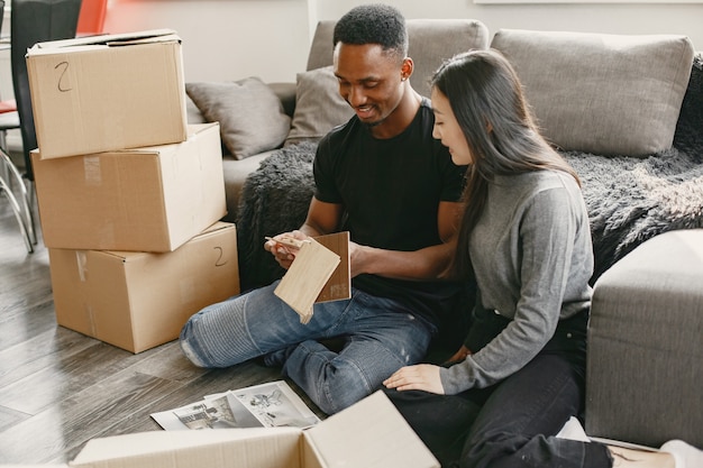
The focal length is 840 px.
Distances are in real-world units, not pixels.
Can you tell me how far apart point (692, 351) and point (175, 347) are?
1370 millimetres

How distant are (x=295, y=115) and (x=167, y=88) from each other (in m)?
0.87

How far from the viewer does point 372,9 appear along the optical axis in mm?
1870

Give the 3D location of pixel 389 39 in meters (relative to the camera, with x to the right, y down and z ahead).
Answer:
(0.08, -0.42, 1.83)

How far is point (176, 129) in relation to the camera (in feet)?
7.17

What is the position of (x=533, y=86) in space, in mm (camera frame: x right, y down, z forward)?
(571, -460, 2631)

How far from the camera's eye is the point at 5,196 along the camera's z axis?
394 cm

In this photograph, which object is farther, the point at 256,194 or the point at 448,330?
the point at 256,194

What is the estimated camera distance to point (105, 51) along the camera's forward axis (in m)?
2.05

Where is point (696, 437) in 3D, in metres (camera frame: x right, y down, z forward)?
(0.65, 0.38, 1.59)

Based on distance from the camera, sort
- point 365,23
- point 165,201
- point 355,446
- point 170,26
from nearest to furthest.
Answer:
point 355,446 < point 365,23 < point 165,201 < point 170,26

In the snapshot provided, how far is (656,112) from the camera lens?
8.12 ft

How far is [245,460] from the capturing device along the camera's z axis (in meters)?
1.04

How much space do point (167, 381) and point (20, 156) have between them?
2.67m

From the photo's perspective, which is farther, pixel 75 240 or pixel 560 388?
pixel 75 240

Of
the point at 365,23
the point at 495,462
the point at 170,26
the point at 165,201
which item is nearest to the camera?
the point at 495,462

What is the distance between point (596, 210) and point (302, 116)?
1235 mm

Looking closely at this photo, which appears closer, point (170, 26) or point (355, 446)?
point (355, 446)

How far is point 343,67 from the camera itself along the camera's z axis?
184 centimetres

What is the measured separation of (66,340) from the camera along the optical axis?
2396mm

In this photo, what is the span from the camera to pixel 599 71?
255 cm

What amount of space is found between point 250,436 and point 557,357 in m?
0.82

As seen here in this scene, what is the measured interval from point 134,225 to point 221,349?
16.3 inches
